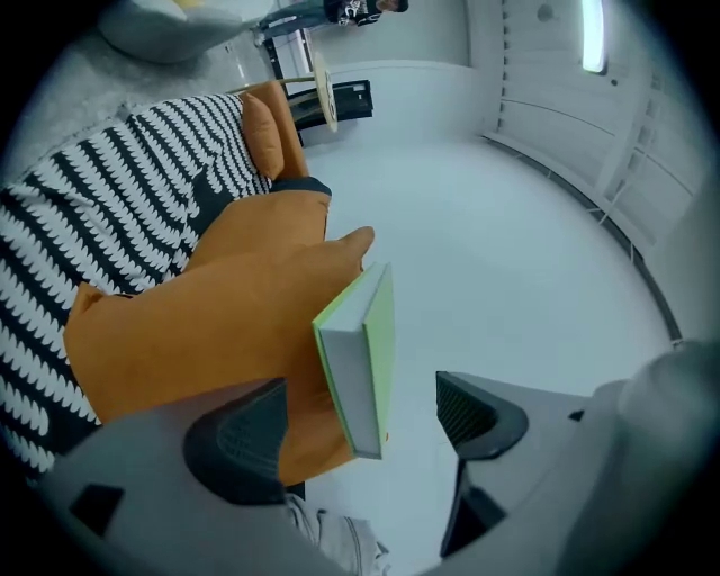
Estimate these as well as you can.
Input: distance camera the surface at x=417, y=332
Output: 17.3 inches
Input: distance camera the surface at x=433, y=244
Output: 24.1 inches
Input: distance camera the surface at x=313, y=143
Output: 69.3 inches
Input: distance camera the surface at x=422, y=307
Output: 18.7 inches
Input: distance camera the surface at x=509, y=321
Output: 16.0 inches
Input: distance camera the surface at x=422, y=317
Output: 18.0 inches
